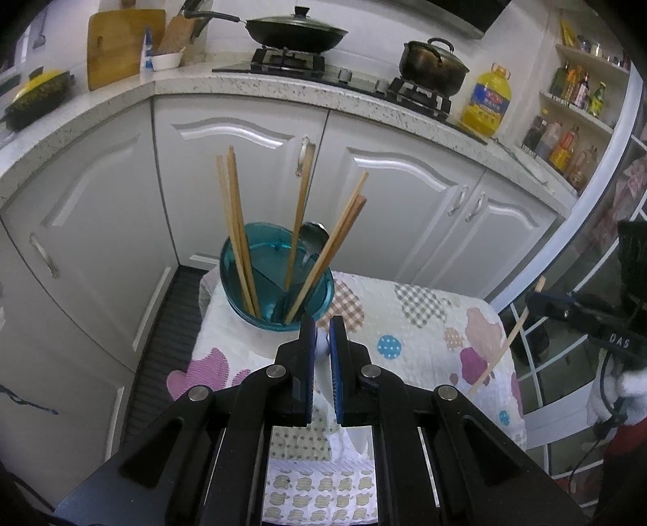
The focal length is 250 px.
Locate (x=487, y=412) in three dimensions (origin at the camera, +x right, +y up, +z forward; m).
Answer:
(0.293, -0.258, 0.303)

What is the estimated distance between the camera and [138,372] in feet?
2.012

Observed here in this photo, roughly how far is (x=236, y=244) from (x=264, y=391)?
7.96 inches

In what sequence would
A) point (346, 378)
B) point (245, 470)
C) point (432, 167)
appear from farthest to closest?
point (432, 167) → point (346, 378) → point (245, 470)

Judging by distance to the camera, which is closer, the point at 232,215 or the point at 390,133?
the point at 232,215

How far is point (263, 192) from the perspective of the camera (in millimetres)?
644

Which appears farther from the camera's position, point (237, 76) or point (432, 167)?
point (432, 167)

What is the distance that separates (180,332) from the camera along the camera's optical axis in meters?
0.766

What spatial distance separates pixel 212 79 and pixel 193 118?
12.3 centimetres

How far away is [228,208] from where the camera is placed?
0.234m

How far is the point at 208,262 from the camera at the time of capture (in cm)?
87.4

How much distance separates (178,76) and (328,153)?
43.5 cm

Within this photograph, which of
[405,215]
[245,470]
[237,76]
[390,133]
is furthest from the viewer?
[405,215]

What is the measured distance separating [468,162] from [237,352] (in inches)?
26.30

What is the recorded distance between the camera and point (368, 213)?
0.685 meters

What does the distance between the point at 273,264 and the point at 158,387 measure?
68.5cm

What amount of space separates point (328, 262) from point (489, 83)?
109.7 centimetres

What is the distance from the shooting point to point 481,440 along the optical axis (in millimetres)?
44

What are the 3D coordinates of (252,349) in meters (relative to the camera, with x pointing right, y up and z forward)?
(-0.092, -0.116, 0.318)

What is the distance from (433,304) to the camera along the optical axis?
0.443 metres

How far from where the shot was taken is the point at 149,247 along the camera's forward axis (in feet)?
2.117

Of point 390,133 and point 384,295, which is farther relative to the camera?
point 390,133

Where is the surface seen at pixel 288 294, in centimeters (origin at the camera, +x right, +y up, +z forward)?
(-3.8, -3.5, 29.5)
